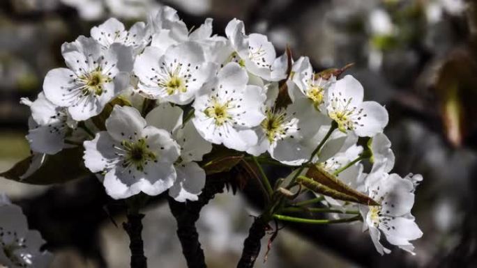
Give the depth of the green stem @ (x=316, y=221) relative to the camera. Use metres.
Its depth is about 0.520 m.
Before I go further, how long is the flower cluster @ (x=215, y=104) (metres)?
It's about 0.138 m long.
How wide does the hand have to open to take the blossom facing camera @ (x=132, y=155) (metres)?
Just about 0.031 m.
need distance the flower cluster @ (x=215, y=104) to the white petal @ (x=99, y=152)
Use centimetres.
I'd say 4.4 cm.
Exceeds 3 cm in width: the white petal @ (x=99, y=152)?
No.
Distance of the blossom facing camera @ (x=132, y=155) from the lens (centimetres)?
Roughly 50.5 cm from the viewpoint.
